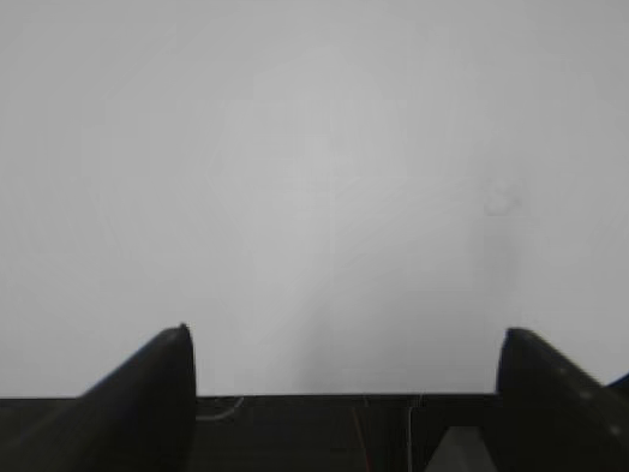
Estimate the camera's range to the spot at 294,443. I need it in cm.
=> 88.3
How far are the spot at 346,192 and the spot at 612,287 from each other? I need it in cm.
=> 13.2
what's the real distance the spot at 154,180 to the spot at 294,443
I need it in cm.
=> 68.0
